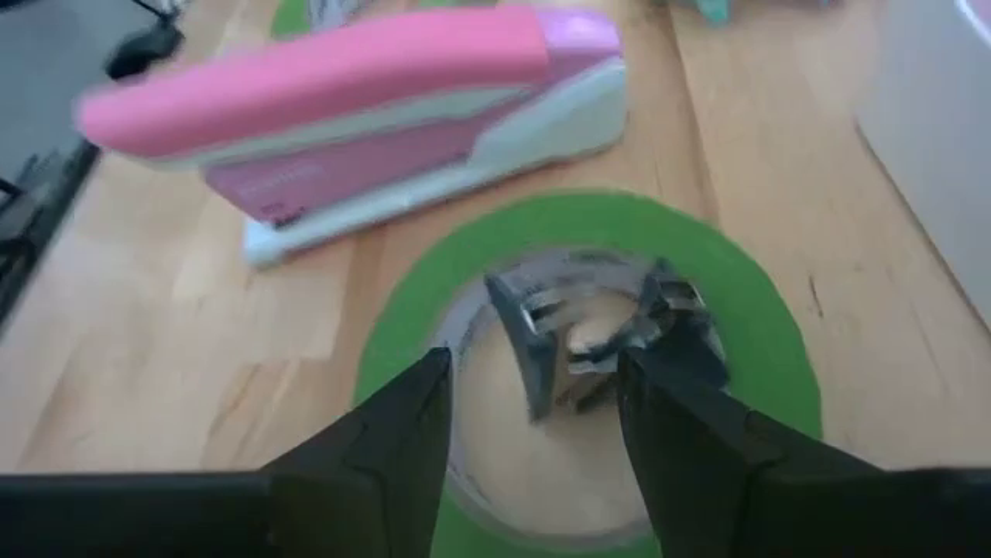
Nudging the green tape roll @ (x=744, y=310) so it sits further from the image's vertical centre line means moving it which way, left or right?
right
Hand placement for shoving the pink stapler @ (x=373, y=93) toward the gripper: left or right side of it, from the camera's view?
left
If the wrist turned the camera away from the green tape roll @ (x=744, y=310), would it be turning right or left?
left
